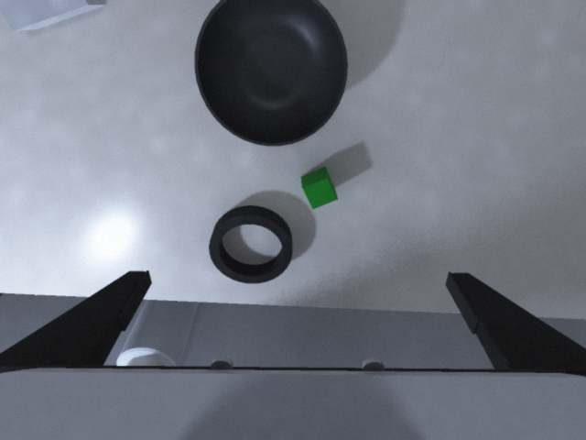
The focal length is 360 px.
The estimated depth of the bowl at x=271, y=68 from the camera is 346 mm.
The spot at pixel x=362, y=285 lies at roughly 491 mm from the camera.
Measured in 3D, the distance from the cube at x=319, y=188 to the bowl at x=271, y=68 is 127 mm.
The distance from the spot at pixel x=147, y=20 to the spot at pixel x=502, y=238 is 464 mm.
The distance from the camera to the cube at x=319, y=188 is 383 mm.
